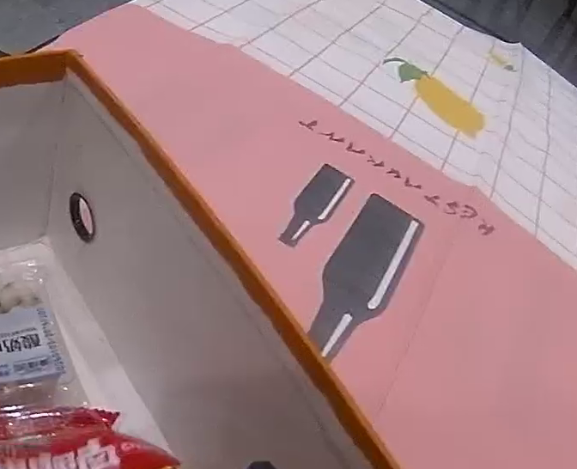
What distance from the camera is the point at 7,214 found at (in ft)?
0.93

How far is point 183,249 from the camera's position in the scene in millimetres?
220

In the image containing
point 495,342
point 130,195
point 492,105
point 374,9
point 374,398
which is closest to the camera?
point 130,195

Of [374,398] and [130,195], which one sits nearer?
[130,195]

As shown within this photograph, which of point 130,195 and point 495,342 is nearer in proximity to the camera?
point 130,195

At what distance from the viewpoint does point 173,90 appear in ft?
1.52

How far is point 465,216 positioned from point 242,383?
320 mm

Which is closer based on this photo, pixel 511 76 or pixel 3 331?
pixel 3 331

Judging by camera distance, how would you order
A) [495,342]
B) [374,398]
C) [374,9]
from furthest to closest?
[374,9] → [495,342] → [374,398]

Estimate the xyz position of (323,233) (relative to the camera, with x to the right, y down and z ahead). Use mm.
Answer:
(22, -1, 406)

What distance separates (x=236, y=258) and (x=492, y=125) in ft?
1.62

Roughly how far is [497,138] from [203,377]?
471 millimetres

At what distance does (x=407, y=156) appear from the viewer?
1.684 ft

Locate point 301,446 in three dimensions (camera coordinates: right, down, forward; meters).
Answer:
(0.005, 0.063, 0.187)

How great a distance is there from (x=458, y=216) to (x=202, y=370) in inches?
11.97

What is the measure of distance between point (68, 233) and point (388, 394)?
0.18 m

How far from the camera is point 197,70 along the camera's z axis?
497 millimetres

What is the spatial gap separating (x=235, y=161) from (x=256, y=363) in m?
0.24

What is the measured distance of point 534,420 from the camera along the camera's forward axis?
1.190ft

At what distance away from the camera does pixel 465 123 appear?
601mm

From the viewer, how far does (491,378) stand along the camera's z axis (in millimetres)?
372

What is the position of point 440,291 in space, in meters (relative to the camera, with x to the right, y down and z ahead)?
(0.100, 0.034, 0.410)

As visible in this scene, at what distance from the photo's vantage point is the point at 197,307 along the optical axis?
0.726 ft
